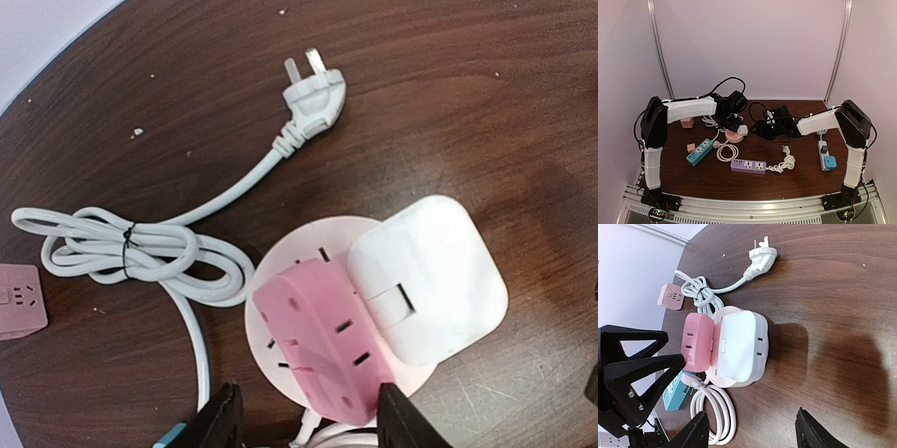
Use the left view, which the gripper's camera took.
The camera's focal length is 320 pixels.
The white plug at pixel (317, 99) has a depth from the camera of 161 millimetres.
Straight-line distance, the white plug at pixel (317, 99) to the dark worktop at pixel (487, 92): 109 millimetres.
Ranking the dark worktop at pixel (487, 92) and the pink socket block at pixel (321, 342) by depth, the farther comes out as the dark worktop.
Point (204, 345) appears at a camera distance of 189 millimetres.
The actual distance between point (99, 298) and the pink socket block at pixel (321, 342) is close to 193 millimetres.
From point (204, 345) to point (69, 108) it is 257 millimetres.
